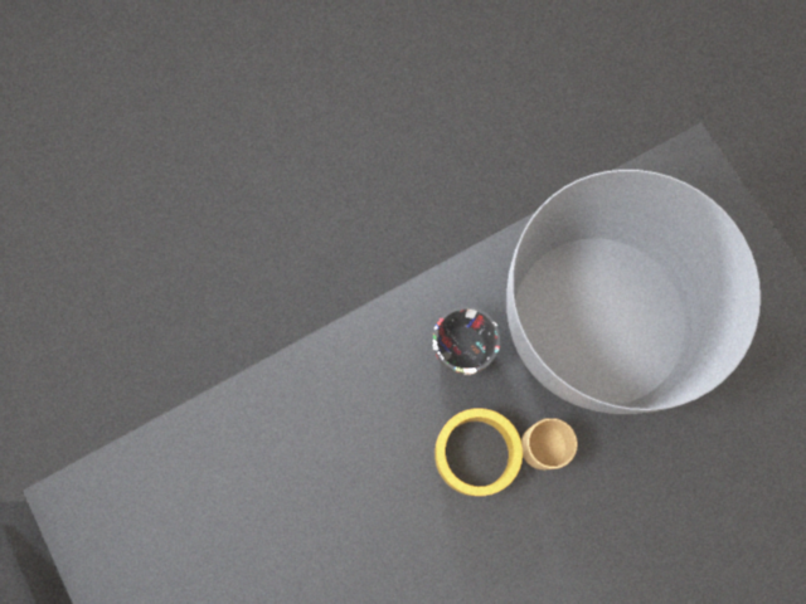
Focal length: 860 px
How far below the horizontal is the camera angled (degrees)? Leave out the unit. 76
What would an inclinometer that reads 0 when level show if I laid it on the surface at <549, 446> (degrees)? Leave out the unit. 0
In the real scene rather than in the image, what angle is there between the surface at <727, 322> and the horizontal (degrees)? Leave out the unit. 84
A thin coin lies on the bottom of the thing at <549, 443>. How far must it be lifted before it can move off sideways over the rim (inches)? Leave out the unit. 2.1
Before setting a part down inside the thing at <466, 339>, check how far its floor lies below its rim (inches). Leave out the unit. 2.2
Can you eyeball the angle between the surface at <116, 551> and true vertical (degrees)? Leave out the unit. 90
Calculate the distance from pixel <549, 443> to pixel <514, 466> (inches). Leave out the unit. 2.8
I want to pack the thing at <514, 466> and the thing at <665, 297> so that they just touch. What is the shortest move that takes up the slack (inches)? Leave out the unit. 2.2
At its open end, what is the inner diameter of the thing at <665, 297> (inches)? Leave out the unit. 9.6
